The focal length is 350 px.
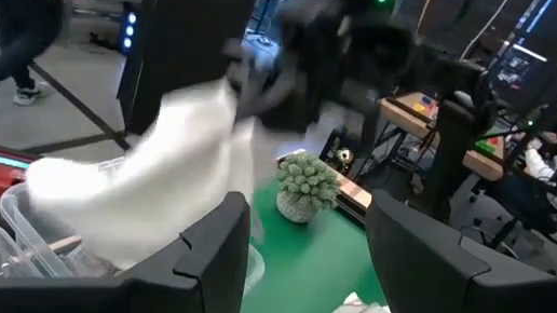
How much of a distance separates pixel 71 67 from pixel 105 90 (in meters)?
0.39

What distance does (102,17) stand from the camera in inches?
128.35

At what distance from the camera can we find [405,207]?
91 millimetres

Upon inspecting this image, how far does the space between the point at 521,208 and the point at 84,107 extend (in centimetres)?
287.1

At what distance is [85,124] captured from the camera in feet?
7.23

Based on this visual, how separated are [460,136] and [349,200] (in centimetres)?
38.8

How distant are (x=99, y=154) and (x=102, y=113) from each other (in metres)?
0.50

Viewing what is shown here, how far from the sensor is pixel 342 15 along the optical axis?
0.993 ft

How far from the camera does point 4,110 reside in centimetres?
201.5

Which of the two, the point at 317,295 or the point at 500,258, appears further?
the point at 317,295

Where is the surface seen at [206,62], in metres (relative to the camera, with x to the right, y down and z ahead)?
(-0.406, -0.533, 1.954)

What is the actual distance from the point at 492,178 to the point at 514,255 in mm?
1368

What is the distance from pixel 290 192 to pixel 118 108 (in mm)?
2201

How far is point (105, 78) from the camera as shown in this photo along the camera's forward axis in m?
2.82

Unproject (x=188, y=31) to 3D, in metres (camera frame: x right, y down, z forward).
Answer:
(-0.494, -0.682, 1.886)

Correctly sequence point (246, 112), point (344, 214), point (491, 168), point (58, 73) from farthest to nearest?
point (58, 73)
point (491, 168)
point (344, 214)
point (246, 112)

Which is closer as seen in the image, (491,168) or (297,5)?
(297,5)

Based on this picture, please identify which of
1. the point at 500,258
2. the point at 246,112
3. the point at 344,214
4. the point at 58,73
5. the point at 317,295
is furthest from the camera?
the point at 58,73

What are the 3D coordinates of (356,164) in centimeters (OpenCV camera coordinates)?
(54.1, 5.5, 243.7)

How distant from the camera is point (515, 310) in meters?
0.05

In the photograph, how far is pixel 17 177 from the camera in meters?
1.16

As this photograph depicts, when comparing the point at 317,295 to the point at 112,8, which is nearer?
the point at 317,295

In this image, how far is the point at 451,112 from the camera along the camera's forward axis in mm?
580
